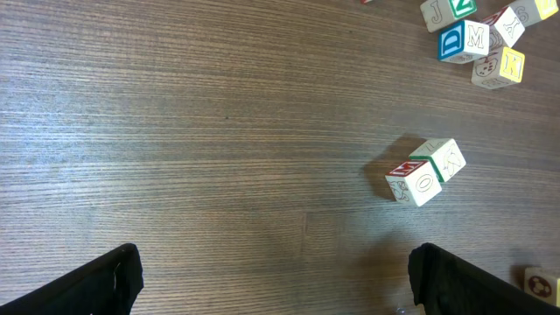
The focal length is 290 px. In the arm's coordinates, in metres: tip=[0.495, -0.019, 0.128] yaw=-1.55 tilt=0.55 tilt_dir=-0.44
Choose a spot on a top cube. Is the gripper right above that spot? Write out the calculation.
Top cube: at (434, 13)
Going straight down, the gripper lands at: (232, 204)
Error right in the image: about 0.188 m
Error up in the image: about 0.181 m
Image right, in the arm's axes = (cos(yaw), sin(yaw)) = (cos(-1.55), sin(-1.55)) = (0.021, -1.000)
Image up, in the arm's axes = (-sin(yaw), cos(yaw)) = (1.000, 0.021)
Move = error right * image right + error up * image up = 0.188 * (0.021, -1.000) + 0.181 * (1.000, 0.021) = (0.185, -0.184) m
New position = tip + move = (0.495, -0.019) + (0.185, -0.184) = (0.680, -0.203) m
Length of the move = sqrt(0.185^2 + (-0.184)^2) = 0.261 m
Lined up (within 0.02 m)? 0.261 >= 0.02, so no
